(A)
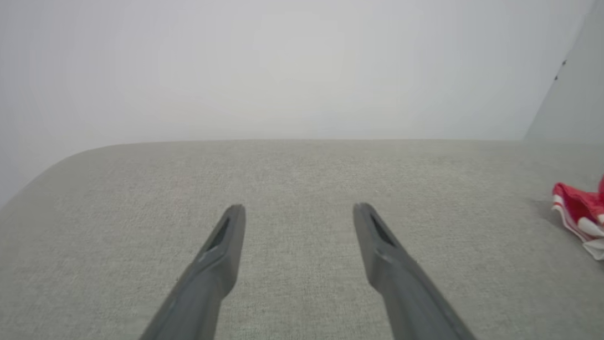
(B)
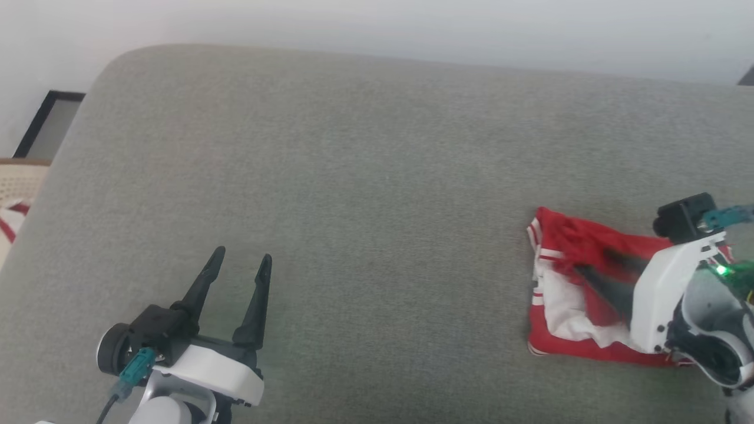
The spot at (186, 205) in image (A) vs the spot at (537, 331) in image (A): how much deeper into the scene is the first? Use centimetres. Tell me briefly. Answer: About 10.8 cm further away.
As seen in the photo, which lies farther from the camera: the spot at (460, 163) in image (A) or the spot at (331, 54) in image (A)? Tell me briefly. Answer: I'd go with the spot at (331, 54) in image (A).
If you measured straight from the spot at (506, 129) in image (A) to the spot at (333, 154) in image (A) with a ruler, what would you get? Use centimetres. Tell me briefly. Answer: I'd say 59.9 cm.
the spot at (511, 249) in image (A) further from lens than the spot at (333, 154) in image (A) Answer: nope
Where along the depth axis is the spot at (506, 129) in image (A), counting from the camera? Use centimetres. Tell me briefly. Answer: I'd estimate 71.4 cm.
